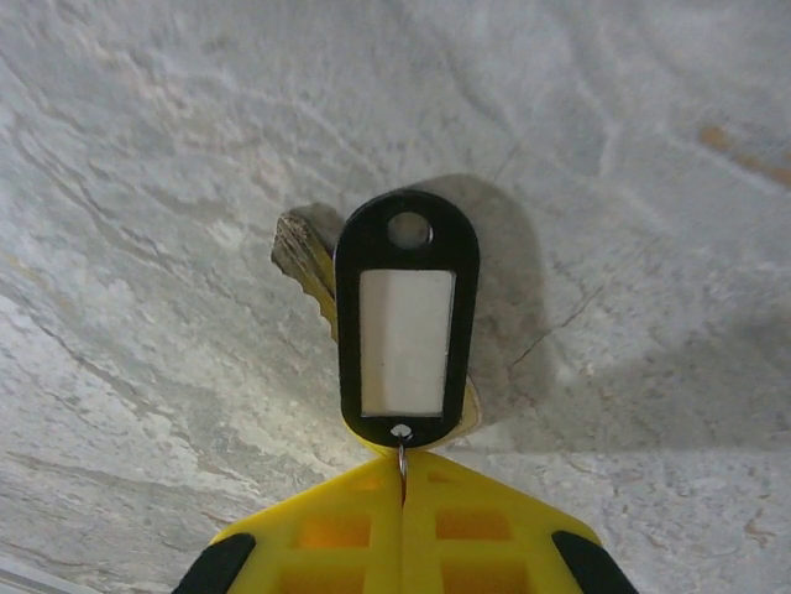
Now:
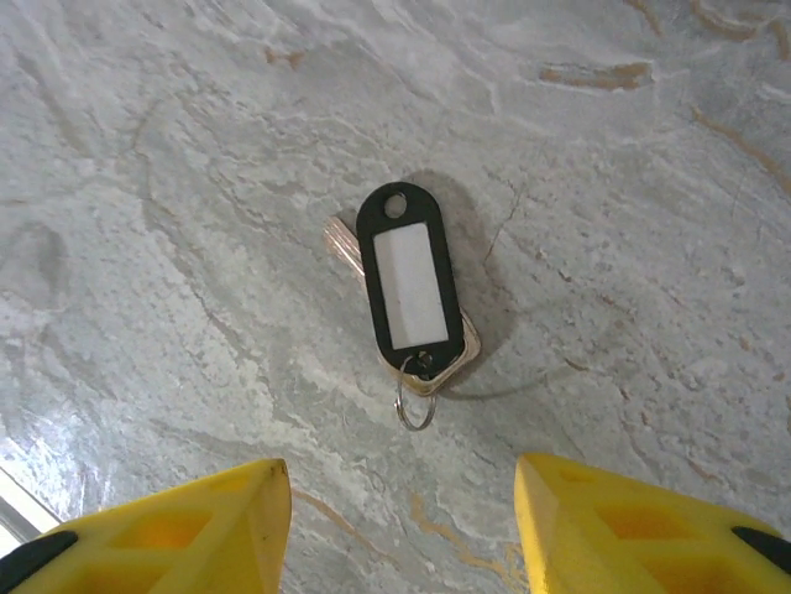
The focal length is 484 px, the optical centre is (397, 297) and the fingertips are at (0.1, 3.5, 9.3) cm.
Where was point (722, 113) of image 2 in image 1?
out of view
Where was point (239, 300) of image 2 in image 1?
[127, 349]
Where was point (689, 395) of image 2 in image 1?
[676, 498]
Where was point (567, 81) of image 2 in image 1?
[737, 156]
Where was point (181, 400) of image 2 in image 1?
[54, 440]
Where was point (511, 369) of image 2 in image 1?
[507, 462]
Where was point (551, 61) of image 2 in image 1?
[731, 113]
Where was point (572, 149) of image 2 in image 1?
[689, 259]
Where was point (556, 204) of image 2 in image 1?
[632, 321]
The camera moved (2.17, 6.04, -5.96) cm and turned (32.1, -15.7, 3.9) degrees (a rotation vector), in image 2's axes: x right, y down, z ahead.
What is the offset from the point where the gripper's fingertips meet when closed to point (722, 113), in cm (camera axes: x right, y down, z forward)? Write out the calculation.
In image 1: out of view, so can't triangulate
Estimated depth ≈ 10.2 cm
Right of the camera = (x - centre x) · depth / focal length = (722 - 397) · 10.2 / 484 = 6.8 cm
Down from the camera = (y - centre y) · depth / focal length = (113 - 297) · 10.2 / 484 = -3.9 cm
Offset = (right, down, depth) - fingertips = (6.8, -3.9, 10.2) - (0.1, 3.5, 9.3) = (6.7, -7.4, 0.9) cm
Between the fingers? no
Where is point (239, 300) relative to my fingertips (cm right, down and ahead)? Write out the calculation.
In image 1: (127, 349)
Lens distortion: small
Without the rotation = (127, 349) rotated by (-32.1, 15.7, -3.9) degrees = (254, 670)
Shift in y = 670 - 300 = 370 px
Pixels from centre = 670 - 297 = 373 px
Depth = (focal length · move down - pixels from centre · move ahead) / shift = (484 · 6.04 - 373 · (-5.96)) / 370 = (2923.36 - (-2223.08)) / 370 = 5146.44 / 370 = 13.9 cm
Right of the camera = (x - centre x) · depth / focal length = (239 - 397) · 13.9 / 484 = -4.5 cm
Down from the camera = (y - centre y) · depth / focal length = (300 - 297) · 13.9 / 484 = 0.1 cm
Offset = (right, down, depth) - fingertips = (-4.5, 0.1, 13.9) - (0.1, 3.5, 9.3) = (-4.6, -3.4, 4.6) cm
Between the fingers? no
